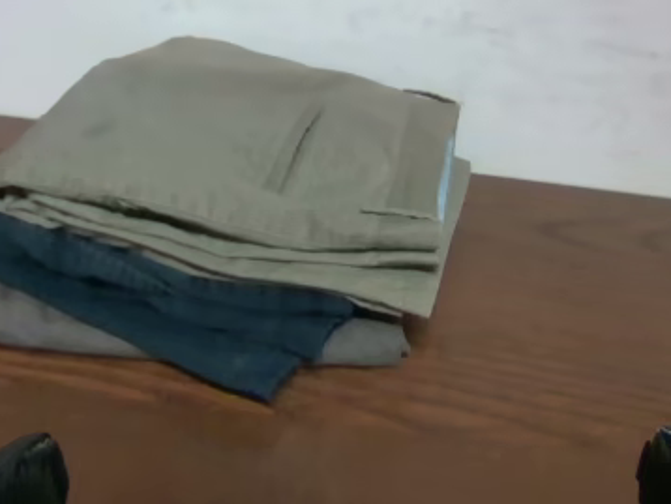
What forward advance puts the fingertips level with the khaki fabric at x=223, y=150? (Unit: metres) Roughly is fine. 0.32
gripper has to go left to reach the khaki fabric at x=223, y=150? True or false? true
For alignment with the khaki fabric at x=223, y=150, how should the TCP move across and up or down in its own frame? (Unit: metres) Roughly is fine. 0.09 left; 0.05 down
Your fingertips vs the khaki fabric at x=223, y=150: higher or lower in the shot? lower
